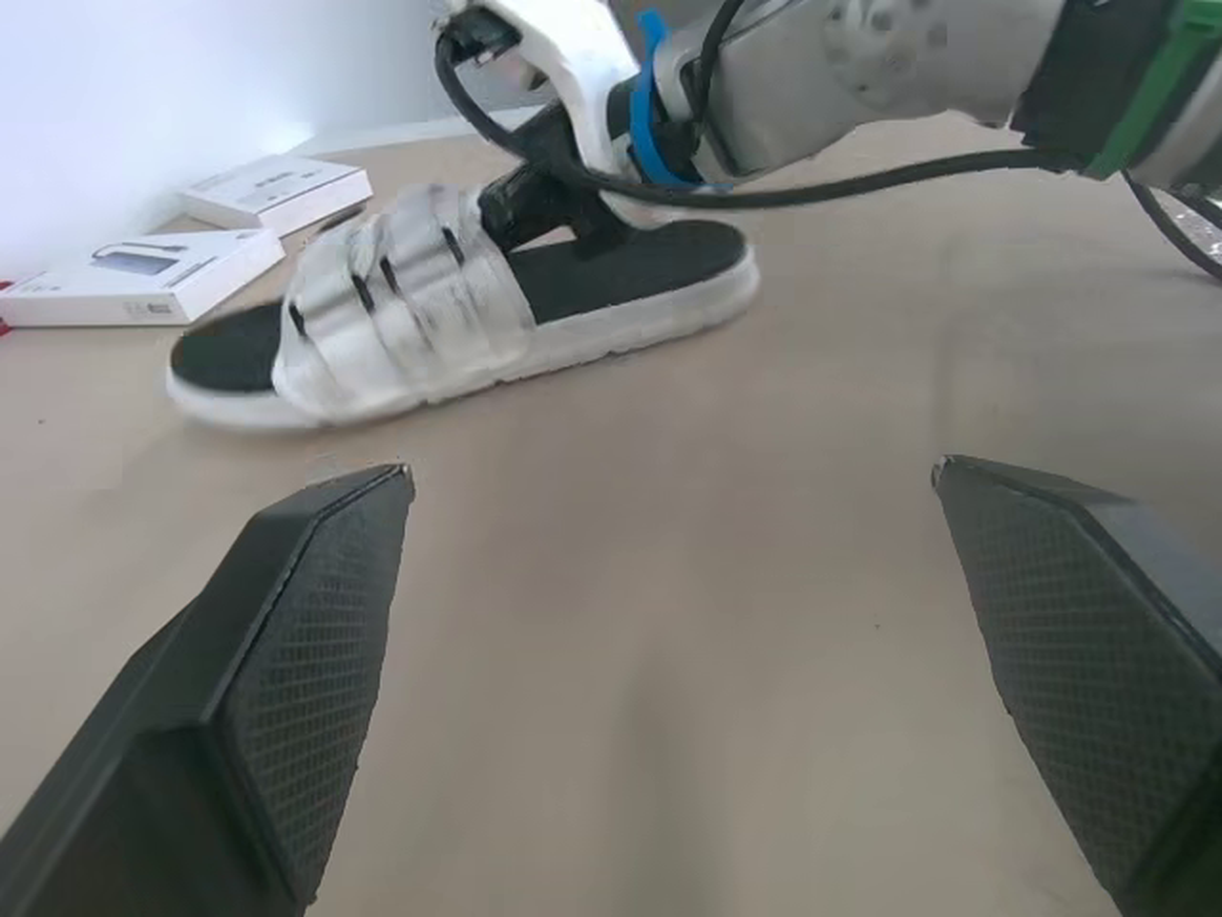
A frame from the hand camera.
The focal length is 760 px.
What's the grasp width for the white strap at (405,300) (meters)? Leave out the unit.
0.099
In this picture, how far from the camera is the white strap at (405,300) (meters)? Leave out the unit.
0.287
